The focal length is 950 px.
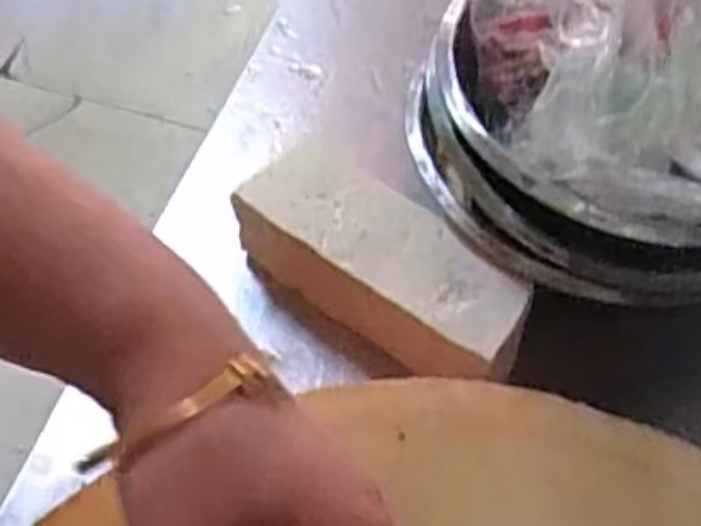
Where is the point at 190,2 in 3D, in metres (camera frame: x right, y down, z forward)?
(-0.300, -0.491, 1.804)

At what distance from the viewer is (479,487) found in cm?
36.5

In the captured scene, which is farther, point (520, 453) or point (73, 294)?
point (520, 453)

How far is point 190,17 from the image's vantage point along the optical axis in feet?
5.930

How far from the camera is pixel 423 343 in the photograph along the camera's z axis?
42.3 cm

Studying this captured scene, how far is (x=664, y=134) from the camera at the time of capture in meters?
0.369

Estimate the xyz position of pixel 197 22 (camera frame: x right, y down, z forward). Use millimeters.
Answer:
(-286, -450, 1796)

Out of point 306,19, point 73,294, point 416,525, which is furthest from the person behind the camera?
point 306,19

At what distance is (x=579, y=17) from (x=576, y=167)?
7.8cm

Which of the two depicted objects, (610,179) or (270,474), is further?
(610,179)

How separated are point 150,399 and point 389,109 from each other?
32.0 cm

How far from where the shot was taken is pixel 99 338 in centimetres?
27.4

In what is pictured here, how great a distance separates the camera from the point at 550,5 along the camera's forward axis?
1.374ft

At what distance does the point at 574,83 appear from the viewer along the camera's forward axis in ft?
1.270

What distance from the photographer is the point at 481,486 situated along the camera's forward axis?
1.197 feet

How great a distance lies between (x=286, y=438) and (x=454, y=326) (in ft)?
0.511

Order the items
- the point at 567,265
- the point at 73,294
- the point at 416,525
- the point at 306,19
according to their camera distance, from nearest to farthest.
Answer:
the point at 73,294
the point at 416,525
the point at 567,265
the point at 306,19

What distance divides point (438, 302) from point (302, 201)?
0.082 metres

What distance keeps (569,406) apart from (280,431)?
0.147 meters

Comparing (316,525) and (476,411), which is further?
(476,411)

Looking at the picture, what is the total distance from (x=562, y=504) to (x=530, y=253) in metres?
0.114

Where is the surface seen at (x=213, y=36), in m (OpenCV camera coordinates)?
(-0.254, -0.420, 1.773)

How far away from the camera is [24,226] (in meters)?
0.271
